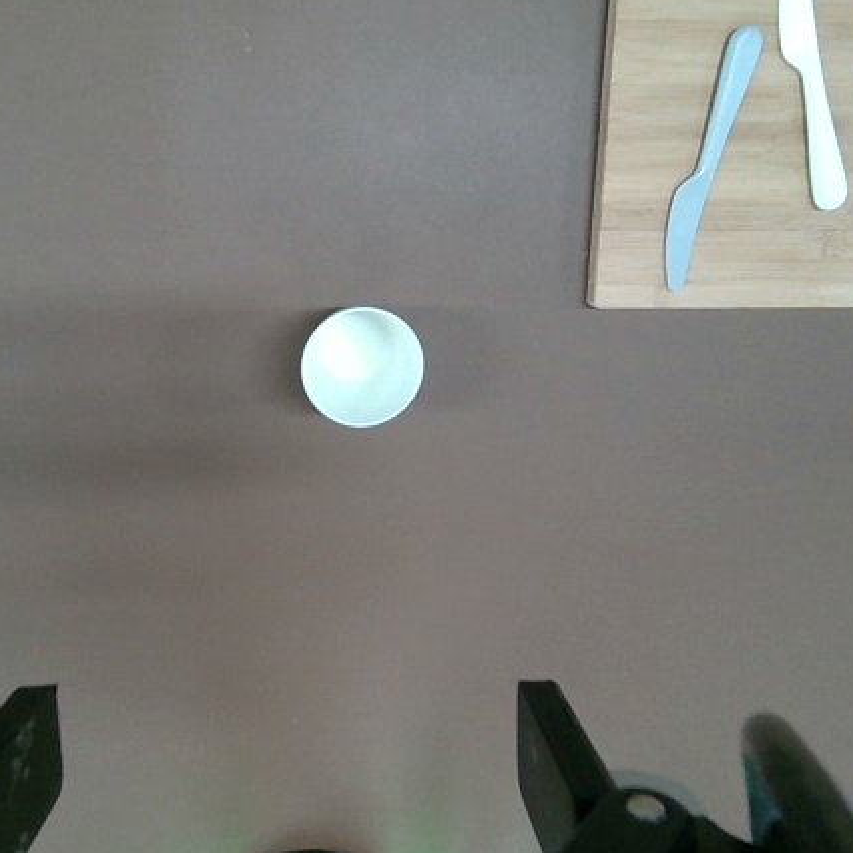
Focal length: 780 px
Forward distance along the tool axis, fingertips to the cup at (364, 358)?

39.8 cm

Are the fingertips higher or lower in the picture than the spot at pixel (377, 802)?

higher

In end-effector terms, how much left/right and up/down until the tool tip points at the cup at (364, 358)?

right: 3.2 cm, then up: 5.3 cm

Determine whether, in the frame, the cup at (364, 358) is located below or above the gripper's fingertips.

above

